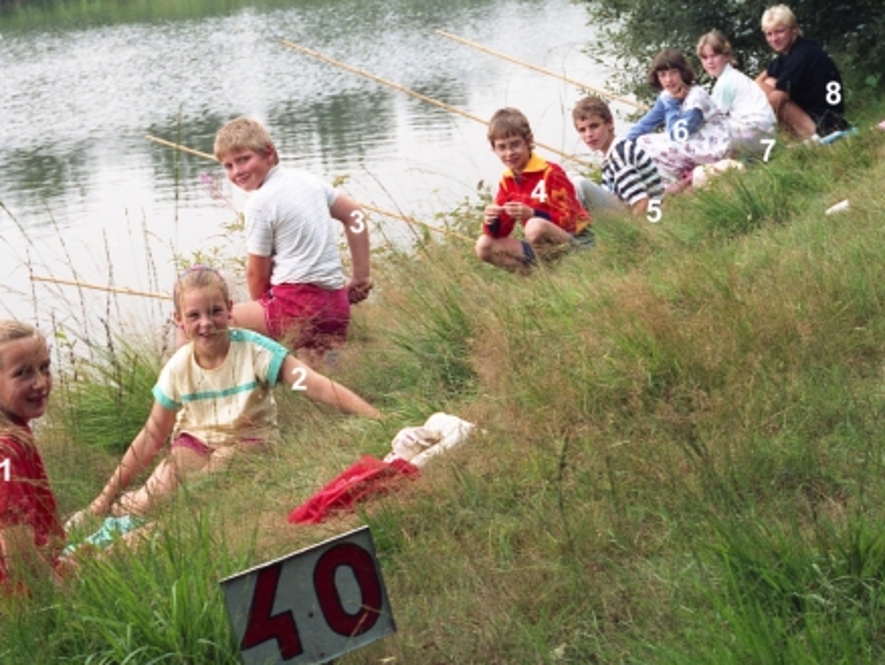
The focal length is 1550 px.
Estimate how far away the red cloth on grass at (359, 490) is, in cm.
409.0
